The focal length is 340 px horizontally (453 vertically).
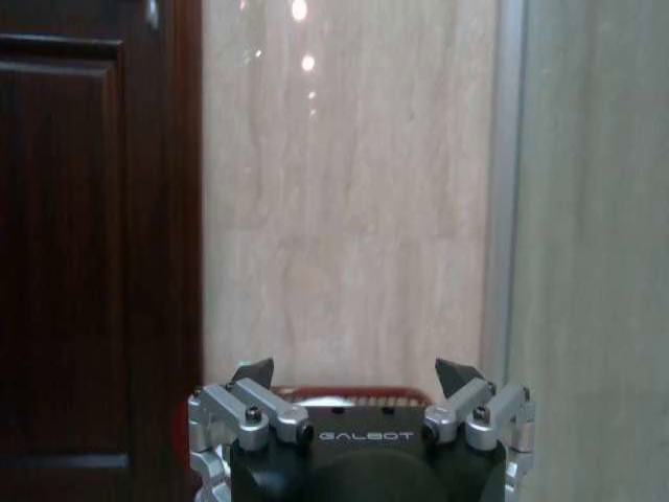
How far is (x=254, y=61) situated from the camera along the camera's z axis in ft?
1.882

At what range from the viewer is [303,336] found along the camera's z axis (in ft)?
1.968

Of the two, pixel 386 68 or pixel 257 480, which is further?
pixel 386 68

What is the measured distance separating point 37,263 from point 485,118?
0.888 meters

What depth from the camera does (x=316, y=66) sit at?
1.897 ft

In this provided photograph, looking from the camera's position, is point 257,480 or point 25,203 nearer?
point 257,480

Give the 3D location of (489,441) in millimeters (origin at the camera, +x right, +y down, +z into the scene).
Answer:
(58, 53, 130)

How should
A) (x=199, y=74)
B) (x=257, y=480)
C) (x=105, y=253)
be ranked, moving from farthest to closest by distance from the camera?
1. (x=105, y=253)
2. (x=199, y=74)
3. (x=257, y=480)

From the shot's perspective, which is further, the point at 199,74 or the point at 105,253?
the point at 105,253

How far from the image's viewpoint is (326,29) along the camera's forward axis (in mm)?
576

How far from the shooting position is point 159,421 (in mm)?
704

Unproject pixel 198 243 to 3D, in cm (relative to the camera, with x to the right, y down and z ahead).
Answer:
(-23.6, -1.7, 56.5)

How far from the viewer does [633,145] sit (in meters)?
0.600

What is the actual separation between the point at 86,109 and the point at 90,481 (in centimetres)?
57.1

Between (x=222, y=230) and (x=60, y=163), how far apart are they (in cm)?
37.1

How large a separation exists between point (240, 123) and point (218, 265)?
7.33 inches

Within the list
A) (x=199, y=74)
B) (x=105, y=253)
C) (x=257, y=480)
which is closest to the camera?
(x=257, y=480)

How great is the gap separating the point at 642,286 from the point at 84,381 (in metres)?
1.093

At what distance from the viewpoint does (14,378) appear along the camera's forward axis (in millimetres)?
688

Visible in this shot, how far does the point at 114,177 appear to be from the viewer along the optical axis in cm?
66.9

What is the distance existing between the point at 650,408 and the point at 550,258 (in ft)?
0.915

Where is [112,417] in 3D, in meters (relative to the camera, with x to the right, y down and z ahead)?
(-0.475, 0.253, 0.702)

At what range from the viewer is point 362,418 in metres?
0.141
